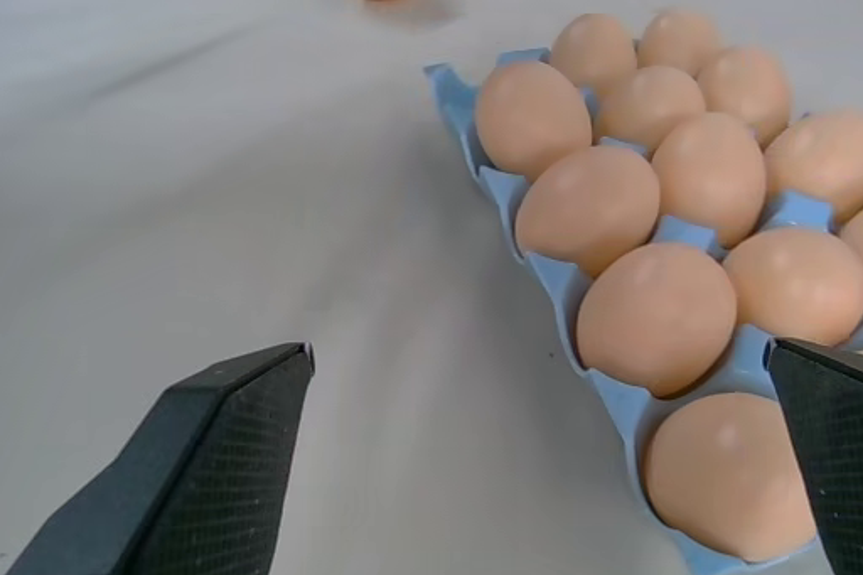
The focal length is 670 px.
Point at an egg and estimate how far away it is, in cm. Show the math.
Position in the image: (656, 319)
Opposite edges: (591, 286), (726, 343)
Span in the image = √((726 − 591)² + (343 − 286)²) = 147 px
Real span ≈ 4.0 cm
Depth = focal length × real span ÷ span in the image = 670 × 4.0 ÷ 147 = 18.2 cm
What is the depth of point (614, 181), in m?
0.209
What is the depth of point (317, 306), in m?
0.228
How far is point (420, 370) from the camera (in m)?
0.211
